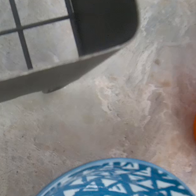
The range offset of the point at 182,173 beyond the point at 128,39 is 10.1 cm.
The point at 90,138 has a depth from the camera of 16.2 cm.
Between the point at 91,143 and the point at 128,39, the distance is 8.7 cm.
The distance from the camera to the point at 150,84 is 19.2 cm.
